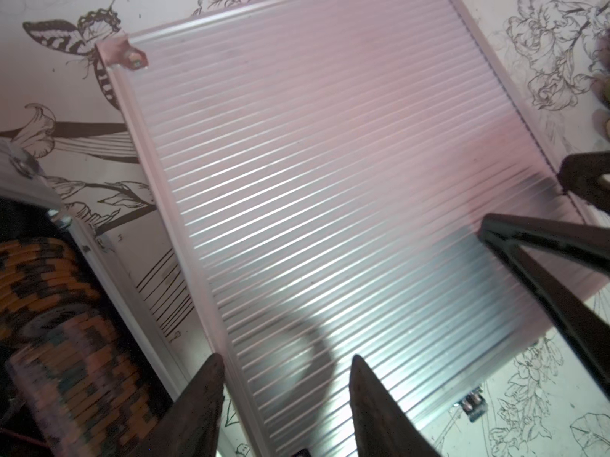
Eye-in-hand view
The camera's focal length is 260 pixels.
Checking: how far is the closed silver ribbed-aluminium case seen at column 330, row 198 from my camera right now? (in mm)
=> 120mm
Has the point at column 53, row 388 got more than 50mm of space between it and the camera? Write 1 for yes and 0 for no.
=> 1
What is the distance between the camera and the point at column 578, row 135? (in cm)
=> 25.8cm
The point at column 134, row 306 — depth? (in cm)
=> 13.3cm
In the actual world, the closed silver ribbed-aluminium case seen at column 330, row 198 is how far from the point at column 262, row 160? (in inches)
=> 1.4in
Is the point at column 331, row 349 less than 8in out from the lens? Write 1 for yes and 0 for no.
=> 1
